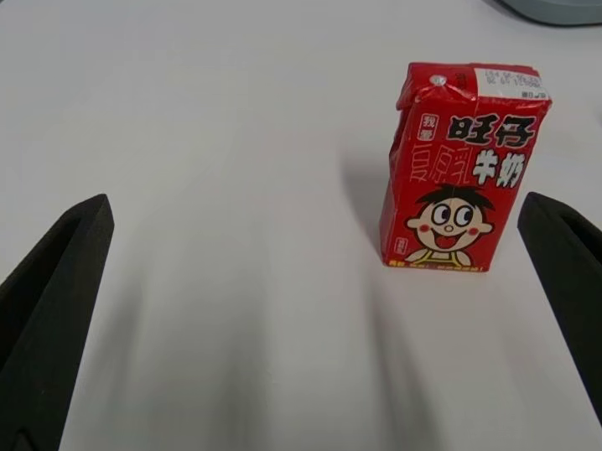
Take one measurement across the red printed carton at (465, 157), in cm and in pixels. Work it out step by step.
Real size ≈ 8.9 cm
Endpoints: (448, 270), (480, 63)
Apparent size = √((480 - 448)² + (270 - 63)²) = 209 px
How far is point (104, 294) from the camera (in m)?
0.229
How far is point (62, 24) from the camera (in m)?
0.442
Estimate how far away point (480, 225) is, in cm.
22.4
